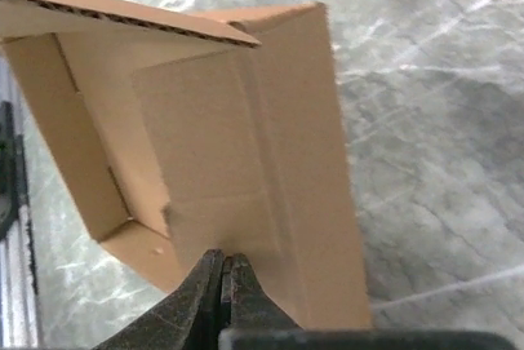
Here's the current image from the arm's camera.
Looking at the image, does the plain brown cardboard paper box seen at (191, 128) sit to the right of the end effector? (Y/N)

N

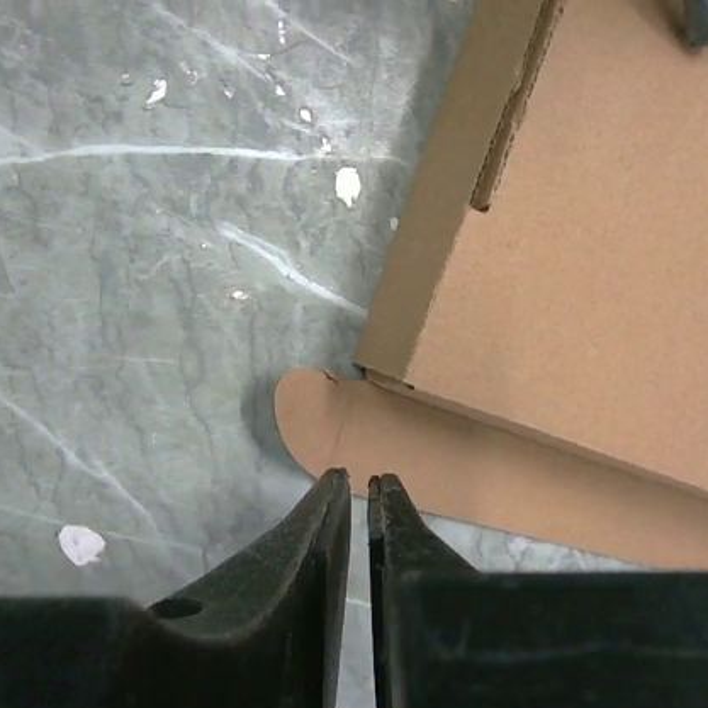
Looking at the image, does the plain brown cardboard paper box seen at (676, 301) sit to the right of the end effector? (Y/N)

Y

